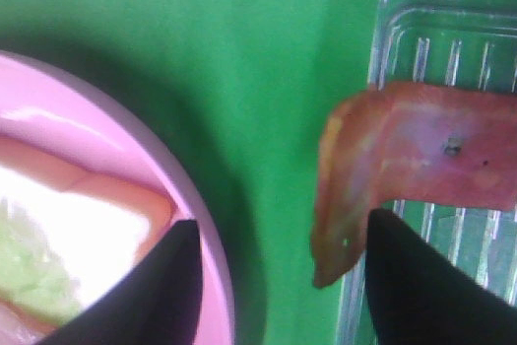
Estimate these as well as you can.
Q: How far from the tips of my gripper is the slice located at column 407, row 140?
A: 3.1 inches.
